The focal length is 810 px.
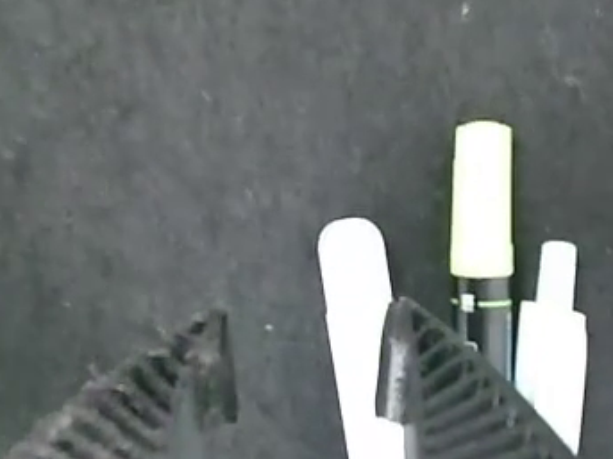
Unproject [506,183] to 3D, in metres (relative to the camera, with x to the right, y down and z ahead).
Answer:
(0.034, -0.008, 0.137)

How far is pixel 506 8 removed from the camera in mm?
137

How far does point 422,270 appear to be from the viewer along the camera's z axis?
0.146 m

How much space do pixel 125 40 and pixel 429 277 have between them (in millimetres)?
68

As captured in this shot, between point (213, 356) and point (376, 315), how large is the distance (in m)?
0.032

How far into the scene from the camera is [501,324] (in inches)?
5.47

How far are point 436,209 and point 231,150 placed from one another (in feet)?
0.125

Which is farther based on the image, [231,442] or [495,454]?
[231,442]

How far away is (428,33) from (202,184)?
0.155ft

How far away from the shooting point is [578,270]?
0.475 ft

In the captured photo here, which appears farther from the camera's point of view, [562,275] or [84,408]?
[562,275]

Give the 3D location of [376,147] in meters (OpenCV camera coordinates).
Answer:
(0.012, -0.014, 0.143)

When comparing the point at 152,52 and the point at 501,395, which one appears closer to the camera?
the point at 501,395

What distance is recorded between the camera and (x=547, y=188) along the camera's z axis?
142 millimetres

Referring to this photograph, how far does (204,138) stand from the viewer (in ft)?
0.472

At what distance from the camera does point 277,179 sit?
0.144 m

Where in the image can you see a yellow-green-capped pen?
(479, 202)

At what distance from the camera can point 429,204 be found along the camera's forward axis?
0.472 ft

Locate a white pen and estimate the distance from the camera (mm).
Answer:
(352, 292), 137 mm
